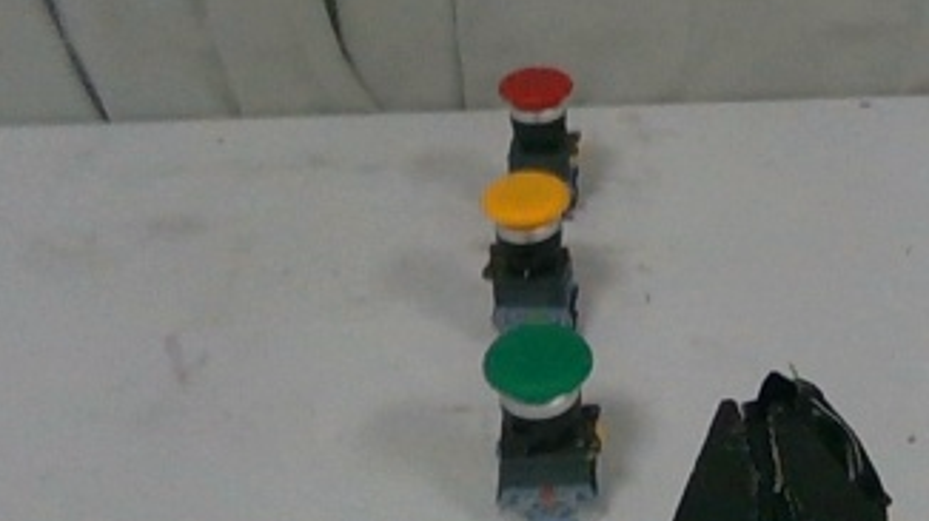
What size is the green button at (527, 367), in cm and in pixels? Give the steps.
Physical size ≈ 3.6 cm
Edges: (490, 386), (582, 340)
Size in pixels = √((582 − 490)² + (386 − 340)²) = 103 px
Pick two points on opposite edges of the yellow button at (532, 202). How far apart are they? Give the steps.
Physical size ≈ 3.7 cm
Edges: (483, 202), (568, 202)
Size in pixels = 568 − 483 = 85 px
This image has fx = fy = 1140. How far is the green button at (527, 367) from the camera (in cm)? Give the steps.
Distance from the camera = focal length × physical size / size in pixels = 1140 × 3.6 / 103 = 39.8 cm
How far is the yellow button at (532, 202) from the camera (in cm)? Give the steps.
Distance from the camera = focal length × physical size / size in pixels = 1140 × 3.7 / 85 = 49.6 cm
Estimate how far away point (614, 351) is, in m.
0.518
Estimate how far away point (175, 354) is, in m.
0.525
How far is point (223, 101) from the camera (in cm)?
71.3
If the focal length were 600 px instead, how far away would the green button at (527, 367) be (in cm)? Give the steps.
Distance from the camera = focal length × physical size / size in pixels = 600 × 3.6 / 103 = 21.0 cm
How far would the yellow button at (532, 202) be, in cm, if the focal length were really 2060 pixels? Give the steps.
Distance from the camera = focal length × physical size / size in pixels = 2060 × 3.7 / 85 = 89.7 cm
